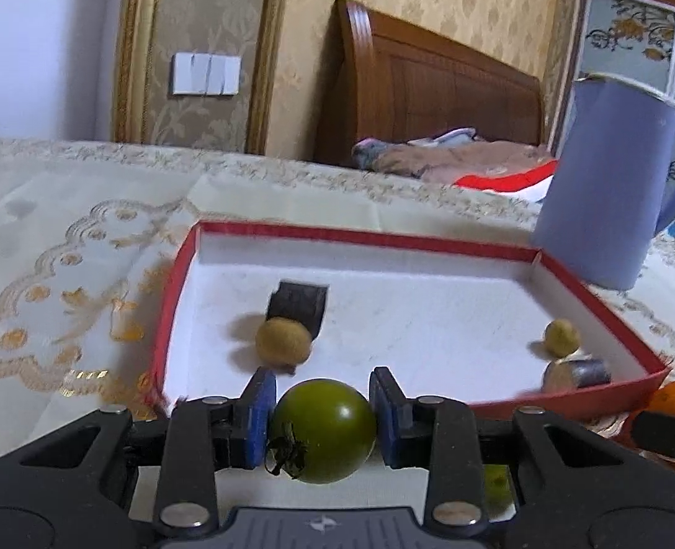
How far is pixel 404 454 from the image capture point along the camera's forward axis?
103 millimetres

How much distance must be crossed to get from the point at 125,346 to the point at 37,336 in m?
0.060

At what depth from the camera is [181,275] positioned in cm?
28.3

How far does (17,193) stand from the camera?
0.412 metres

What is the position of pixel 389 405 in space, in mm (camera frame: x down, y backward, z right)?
(33, -114, 13)

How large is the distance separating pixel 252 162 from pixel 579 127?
1.441 feet

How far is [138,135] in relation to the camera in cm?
87.5

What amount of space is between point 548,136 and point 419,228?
2892mm

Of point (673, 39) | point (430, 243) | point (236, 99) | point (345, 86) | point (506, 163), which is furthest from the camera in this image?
point (673, 39)

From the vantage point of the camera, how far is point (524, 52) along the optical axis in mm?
2260

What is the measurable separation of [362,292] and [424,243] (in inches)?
3.05

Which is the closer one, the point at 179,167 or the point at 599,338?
the point at 599,338

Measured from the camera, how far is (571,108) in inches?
130.32

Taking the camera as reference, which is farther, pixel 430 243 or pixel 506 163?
pixel 506 163

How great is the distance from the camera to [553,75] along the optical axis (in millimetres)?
2635

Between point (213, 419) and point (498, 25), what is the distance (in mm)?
2356

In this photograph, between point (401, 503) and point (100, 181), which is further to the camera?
point (100, 181)

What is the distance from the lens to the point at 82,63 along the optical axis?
79.3cm

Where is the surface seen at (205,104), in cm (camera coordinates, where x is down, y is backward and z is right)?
(-38.6, -98.0, -30.0)

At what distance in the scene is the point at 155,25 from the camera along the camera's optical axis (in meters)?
0.799

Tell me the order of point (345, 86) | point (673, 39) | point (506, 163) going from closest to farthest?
point (345, 86)
point (506, 163)
point (673, 39)

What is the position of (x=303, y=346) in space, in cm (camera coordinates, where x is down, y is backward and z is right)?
(3.9, -25.2, -1.9)

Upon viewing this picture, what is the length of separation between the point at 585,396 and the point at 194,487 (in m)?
0.238
